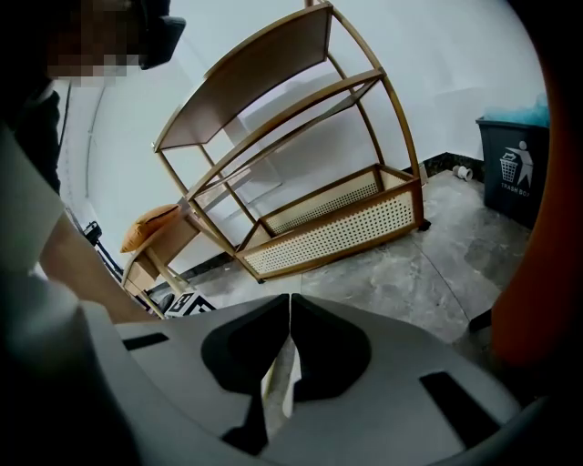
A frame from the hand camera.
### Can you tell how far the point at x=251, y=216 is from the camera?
0.712 m

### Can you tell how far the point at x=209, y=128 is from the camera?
0.440 m

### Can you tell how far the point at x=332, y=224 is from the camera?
0.373 m

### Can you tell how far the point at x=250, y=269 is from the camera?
0.533 m

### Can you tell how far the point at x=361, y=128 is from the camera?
0.477 m

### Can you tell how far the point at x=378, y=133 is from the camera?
0.472 m

